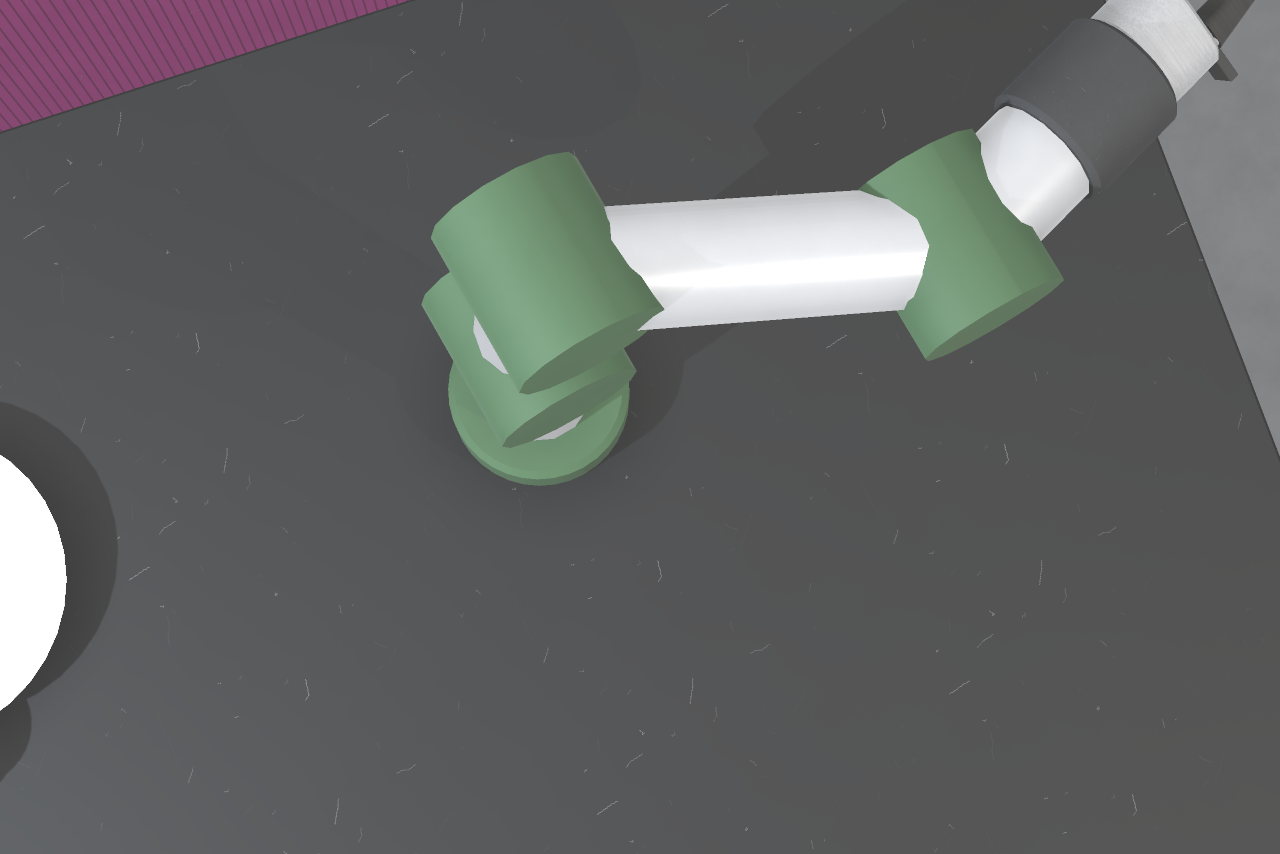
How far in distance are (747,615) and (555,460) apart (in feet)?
0.484

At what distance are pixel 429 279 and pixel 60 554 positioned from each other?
0.273 metres

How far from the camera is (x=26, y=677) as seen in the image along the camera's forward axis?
1499 millimetres

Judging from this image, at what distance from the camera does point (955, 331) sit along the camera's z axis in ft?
4.205

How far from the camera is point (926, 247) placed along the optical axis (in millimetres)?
1283

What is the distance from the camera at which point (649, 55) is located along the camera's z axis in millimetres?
1597

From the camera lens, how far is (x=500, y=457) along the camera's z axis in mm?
1520

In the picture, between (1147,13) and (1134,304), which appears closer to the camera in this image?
(1147,13)

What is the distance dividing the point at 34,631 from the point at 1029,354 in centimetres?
61.3

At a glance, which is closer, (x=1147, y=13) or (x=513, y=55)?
(x=1147, y=13)

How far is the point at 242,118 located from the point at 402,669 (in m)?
0.351

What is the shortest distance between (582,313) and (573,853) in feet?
1.398

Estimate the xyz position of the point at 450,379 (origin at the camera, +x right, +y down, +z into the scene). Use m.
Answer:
(-0.112, -0.028, 1.531)

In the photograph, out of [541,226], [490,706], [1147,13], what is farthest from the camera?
[490,706]

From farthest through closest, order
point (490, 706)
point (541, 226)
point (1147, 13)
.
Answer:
point (490, 706) > point (1147, 13) > point (541, 226)

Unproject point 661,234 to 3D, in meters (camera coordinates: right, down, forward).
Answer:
(0.010, -0.092, 1.249)

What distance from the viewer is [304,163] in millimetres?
1585

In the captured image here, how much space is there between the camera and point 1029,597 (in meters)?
1.544

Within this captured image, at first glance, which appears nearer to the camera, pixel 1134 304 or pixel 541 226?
pixel 541 226

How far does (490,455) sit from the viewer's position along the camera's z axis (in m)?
1.521

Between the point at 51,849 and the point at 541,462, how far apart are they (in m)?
0.364

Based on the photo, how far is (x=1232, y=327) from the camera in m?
2.445

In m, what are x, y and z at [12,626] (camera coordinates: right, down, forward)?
(-0.369, 0.117, 1.530)
